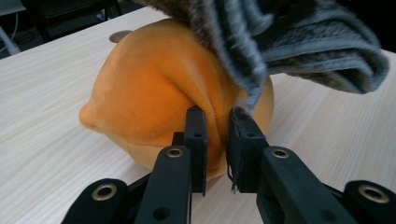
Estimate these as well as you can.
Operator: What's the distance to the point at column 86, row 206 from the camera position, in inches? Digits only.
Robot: 2.1
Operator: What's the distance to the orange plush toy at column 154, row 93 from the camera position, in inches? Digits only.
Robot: 3.9
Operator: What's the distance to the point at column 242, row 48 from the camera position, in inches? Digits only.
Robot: 3.8
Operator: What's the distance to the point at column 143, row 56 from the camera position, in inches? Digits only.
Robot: 3.9
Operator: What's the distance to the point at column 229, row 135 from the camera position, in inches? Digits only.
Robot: 3.8
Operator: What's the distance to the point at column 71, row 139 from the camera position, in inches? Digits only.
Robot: 8.4
